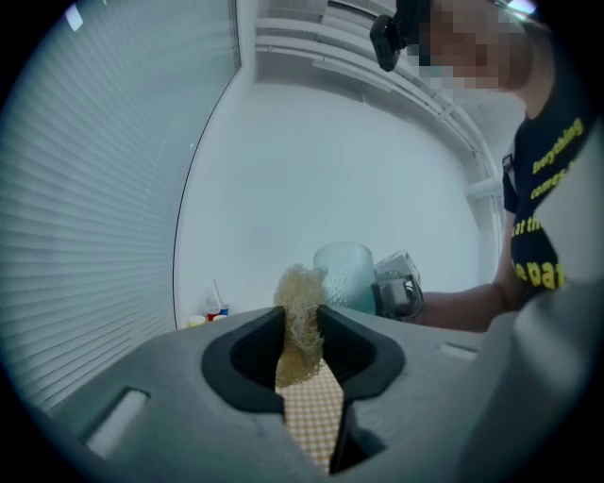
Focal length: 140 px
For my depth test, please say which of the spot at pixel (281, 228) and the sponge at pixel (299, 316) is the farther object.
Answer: The spot at pixel (281, 228)
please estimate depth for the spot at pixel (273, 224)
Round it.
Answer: About 0.78 metres
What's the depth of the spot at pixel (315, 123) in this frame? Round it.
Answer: About 0.88 metres
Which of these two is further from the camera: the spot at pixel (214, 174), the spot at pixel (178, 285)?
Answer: The spot at pixel (214, 174)
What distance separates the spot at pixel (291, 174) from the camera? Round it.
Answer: About 0.82 metres
